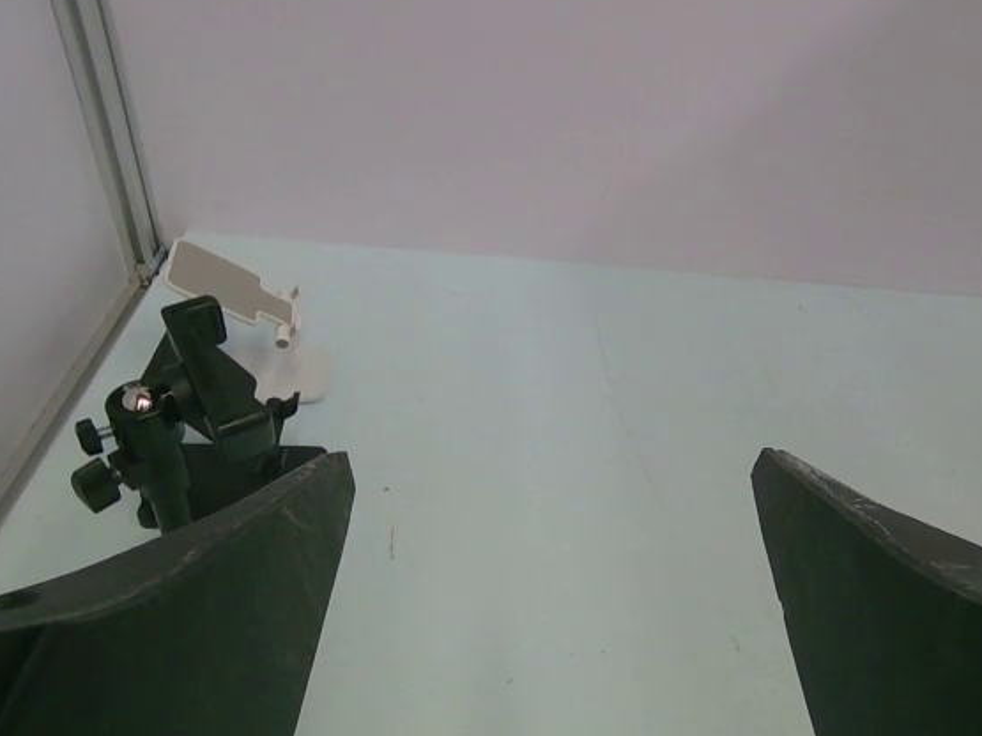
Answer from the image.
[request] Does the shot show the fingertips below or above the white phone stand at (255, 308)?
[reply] below
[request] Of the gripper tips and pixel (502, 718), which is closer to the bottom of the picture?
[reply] pixel (502, 718)
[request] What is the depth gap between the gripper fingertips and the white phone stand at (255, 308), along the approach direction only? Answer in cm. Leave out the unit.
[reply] 28.5
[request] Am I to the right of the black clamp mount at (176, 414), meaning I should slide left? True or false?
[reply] true
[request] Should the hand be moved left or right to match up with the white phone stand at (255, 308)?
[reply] left
